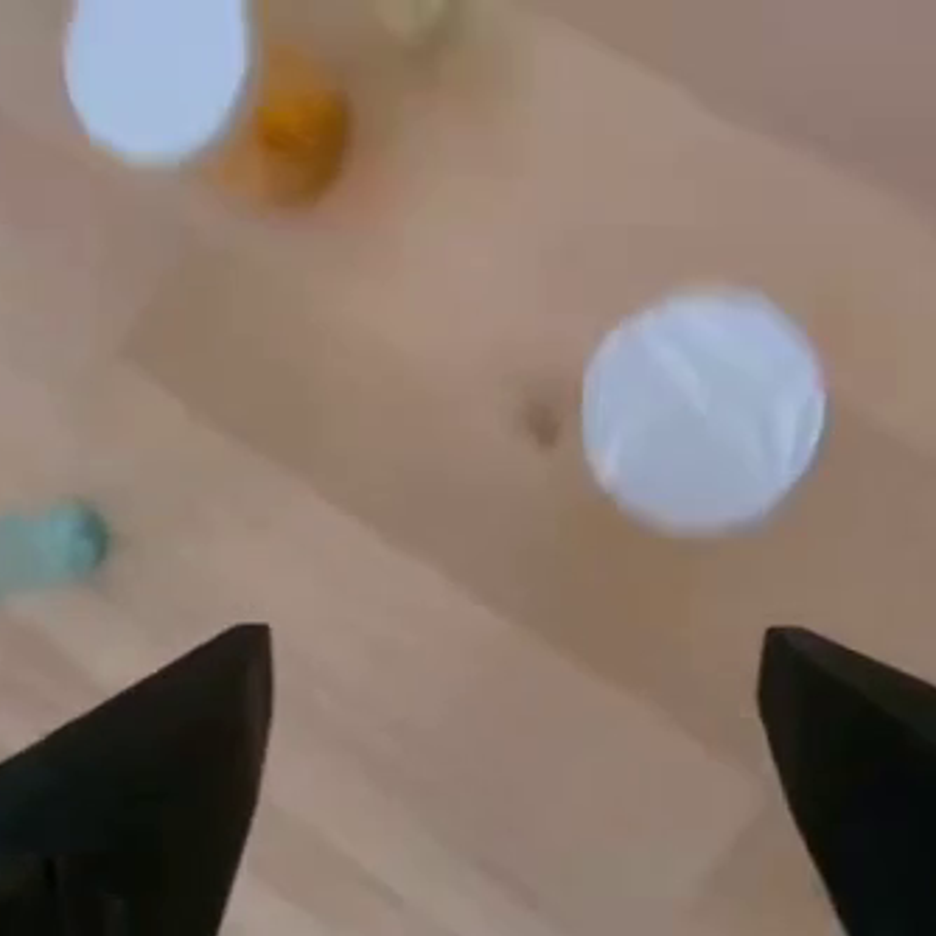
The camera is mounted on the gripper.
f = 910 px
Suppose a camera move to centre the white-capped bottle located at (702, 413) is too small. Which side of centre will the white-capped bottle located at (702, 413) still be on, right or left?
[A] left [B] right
[B] right
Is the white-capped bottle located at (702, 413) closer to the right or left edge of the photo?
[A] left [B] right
[B] right
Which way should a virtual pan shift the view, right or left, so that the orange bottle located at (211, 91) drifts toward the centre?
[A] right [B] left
[B] left
